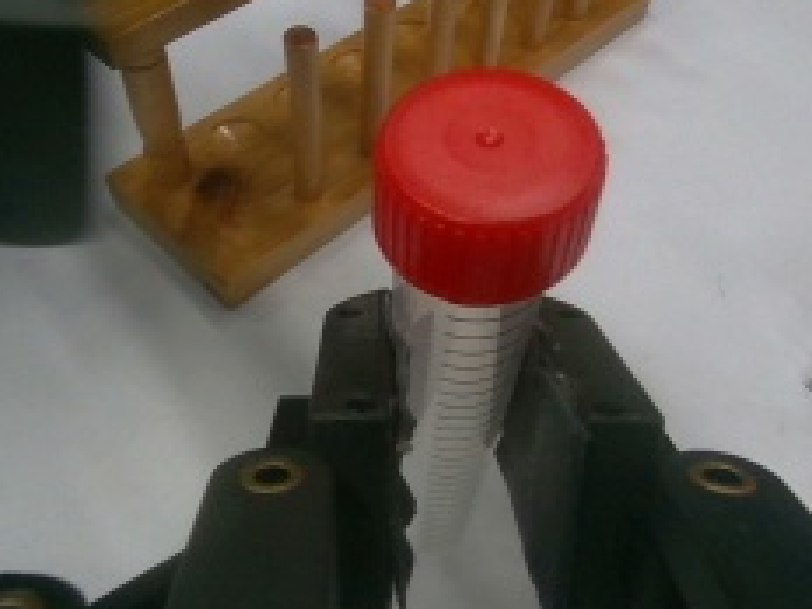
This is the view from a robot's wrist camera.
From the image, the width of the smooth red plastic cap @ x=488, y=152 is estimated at 1.6 cm.
